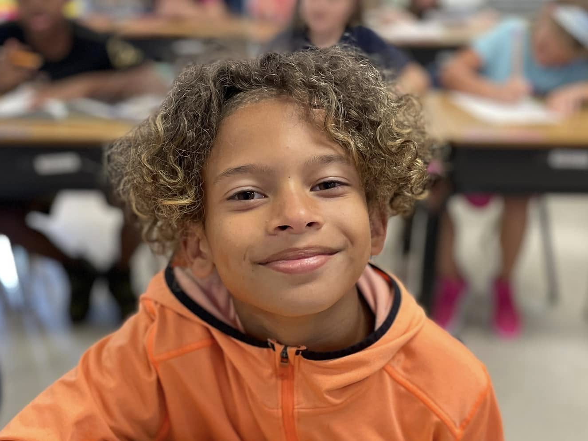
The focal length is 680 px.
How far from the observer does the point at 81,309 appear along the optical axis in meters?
2.41

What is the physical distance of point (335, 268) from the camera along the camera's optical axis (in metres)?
0.67

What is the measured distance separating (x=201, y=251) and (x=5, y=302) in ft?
6.60

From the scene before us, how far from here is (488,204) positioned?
2463 millimetres

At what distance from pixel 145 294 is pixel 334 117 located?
1.05 ft

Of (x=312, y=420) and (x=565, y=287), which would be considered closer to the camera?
(x=312, y=420)

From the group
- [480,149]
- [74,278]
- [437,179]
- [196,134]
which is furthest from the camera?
[74,278]

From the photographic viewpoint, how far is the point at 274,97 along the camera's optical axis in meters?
0.69

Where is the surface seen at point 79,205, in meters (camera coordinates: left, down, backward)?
(1.10, -0.08, -3.48)

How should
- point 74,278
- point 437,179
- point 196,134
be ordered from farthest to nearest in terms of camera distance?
point 74,278
point 437,179
point 196,134

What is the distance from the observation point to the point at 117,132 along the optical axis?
2.06 m

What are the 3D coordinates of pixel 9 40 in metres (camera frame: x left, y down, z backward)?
(1.06, -0.67, -2.55)

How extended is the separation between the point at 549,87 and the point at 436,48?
1.38 m

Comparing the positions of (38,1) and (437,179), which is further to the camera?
(38,1)

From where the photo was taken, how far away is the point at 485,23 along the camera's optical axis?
427 cm

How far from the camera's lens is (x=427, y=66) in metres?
3.70

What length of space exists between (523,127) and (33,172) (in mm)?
1521

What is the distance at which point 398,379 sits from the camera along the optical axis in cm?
74

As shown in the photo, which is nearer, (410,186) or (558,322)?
(410,186)

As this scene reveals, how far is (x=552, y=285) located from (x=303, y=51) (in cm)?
221

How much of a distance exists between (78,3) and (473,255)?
359cm

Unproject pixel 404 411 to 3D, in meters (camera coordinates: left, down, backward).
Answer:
(-0.13, 0.22, -0.76)

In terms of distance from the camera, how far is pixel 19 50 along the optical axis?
8.38 feet
